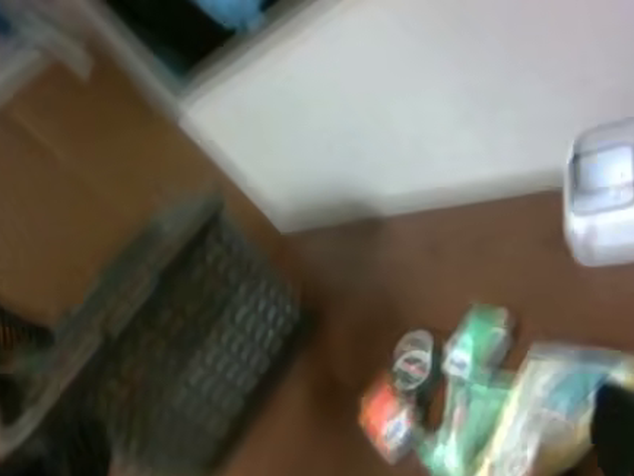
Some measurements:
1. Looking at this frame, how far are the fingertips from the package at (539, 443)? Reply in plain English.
Right now, the package at (539, 443) is 12.2in from the gripper tips.
